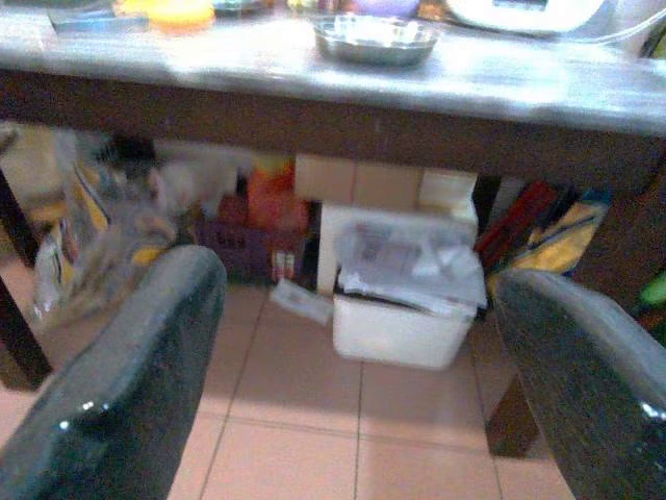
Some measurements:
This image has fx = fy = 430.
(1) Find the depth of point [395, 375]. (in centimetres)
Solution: Point [395, 375] sits about 100.5 centimetres away.
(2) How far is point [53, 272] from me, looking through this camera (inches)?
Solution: Looks like 40.6 inches.
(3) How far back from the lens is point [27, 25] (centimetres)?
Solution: About 50.3 centimetres.
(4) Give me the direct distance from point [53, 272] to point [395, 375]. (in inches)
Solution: The distance is about 34.4 inches.
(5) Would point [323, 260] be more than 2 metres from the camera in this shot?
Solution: No
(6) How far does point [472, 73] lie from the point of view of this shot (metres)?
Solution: Estimated at 0.486 metres.
